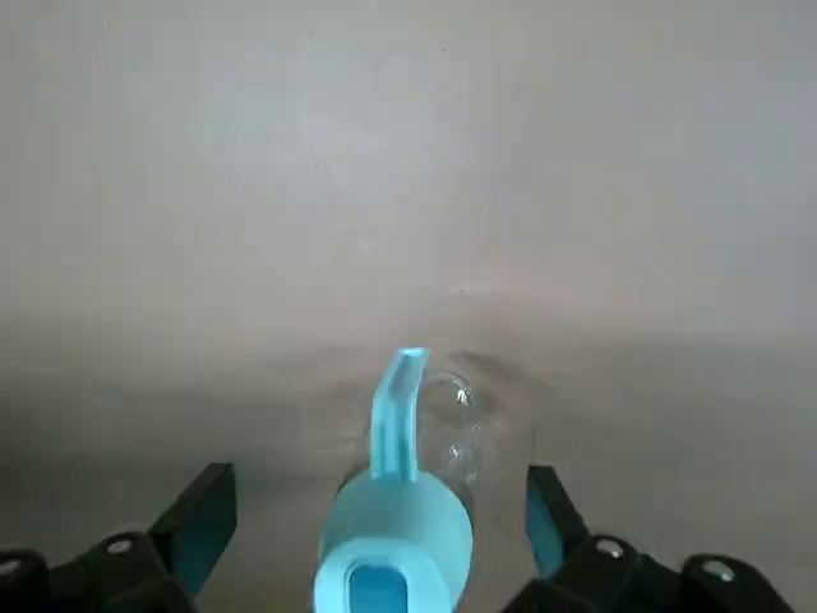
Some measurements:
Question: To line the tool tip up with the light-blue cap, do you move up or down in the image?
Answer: Down

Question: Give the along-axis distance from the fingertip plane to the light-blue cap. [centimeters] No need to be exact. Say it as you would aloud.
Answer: Three centimetres

